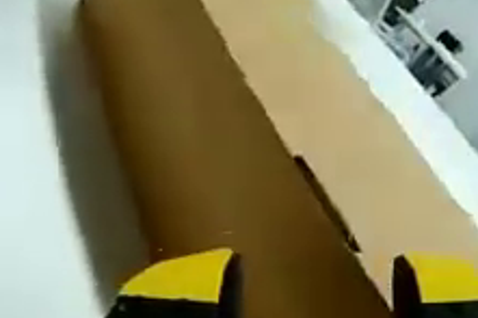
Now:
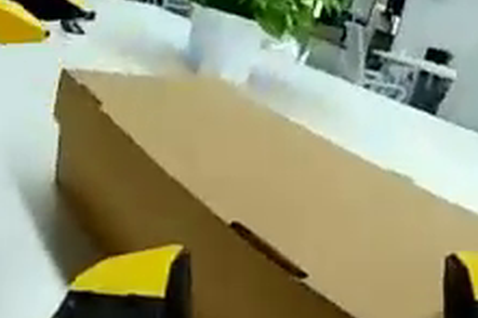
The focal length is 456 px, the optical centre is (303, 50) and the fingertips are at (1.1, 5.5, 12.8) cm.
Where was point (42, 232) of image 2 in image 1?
[45, 53]
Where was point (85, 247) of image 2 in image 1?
[88, 90]
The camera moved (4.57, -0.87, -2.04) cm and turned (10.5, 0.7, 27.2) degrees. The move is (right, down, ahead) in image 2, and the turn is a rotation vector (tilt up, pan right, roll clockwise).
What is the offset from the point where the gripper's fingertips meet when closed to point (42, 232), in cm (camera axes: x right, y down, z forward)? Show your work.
Match in image 1: (45, 53)
Lens distortion: too large to triangulate
Depth ≈ 24.4 cm
Right of the camera ≈ -17.0 cm
Down from the camera ≈ 11.8 cm
From the fingertips = (right, down, depth) - fingertips = (-17.0, 11.8, 24.4) - (1.1, 5.5, 12.8) = (-18.1, 6.3, 11.6) cm
Is that point where the fingertips would close? no
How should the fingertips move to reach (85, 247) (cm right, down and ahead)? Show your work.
Match in image 1: (88, 90)
Lens distortion: too large to triangulate
Depth ≈ 24.9 cm
Right of the camera ≈ -14.0 cm
Down from the camera ≈ 12.7 cm
From the fingertips = (right, down, depth) - fingertips = (-14.0, 12.7, 24.9) - (1.1, 5.5, 12.8) = (-15.1, 7.2, 12.1) cm
Is that point where the fingertips would close? no
